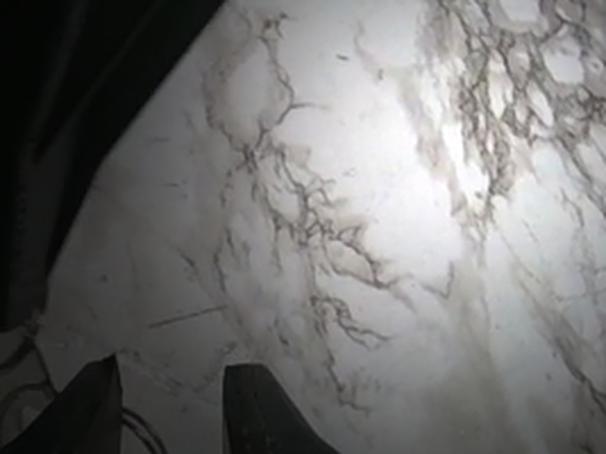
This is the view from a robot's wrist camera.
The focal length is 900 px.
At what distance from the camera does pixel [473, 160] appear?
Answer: 426 mm
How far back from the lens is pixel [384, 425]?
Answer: 353 mm
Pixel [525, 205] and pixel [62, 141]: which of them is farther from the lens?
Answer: pixel [525, 205]
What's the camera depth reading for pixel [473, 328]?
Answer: 384 mm
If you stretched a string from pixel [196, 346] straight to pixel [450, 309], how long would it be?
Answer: 111 mm
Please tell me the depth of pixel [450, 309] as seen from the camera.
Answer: 385 mm
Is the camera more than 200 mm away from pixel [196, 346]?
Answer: yes
